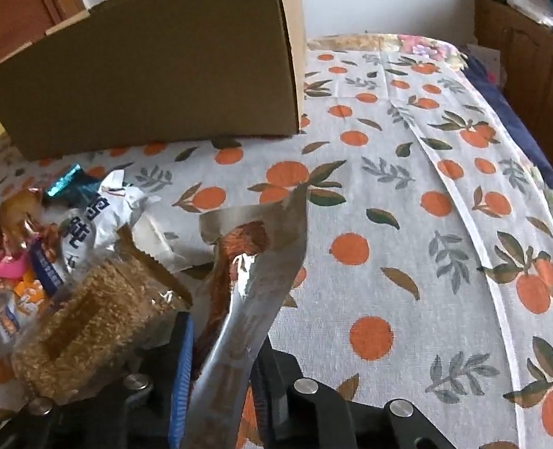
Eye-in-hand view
Identify the one closer to the camera: the point at (224, 195) or the point at (81, 166). the point at (224, 195)
Tell me how far into the scene the point at (480, 266) sits, measured from the camera. Give it in metres. 0.144 metres
Is it the point at (247, 41) or the point at (248, 107) that's farther from the camera? the point at (248, 107)
Find the depth of the point at (105, 382). Give it in metres. 0.105 metres
